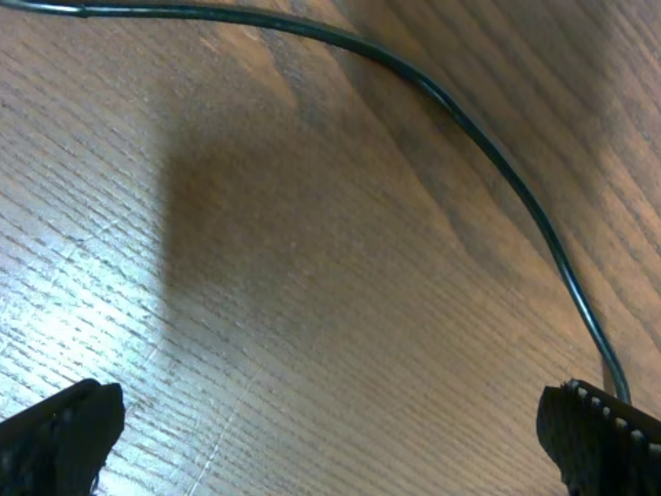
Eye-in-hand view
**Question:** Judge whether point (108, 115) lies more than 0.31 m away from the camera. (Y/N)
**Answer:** N

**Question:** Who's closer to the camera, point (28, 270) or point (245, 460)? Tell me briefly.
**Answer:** In the depth comparison of point (28, 270) and point (245, 460), the closer one is point (28, 270).

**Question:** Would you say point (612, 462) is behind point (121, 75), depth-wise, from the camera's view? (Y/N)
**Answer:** N

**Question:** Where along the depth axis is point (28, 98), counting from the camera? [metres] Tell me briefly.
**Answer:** From the viewpoint of this photo, point (28, 98) is 0.128 m away.

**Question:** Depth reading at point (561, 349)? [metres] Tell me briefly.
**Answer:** The depth of point (561, 349) is 0.180 m.

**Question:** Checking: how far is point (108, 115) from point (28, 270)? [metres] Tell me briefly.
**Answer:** The estimated distance from point (28, 270) to point (108, 115) is 0.053 m.

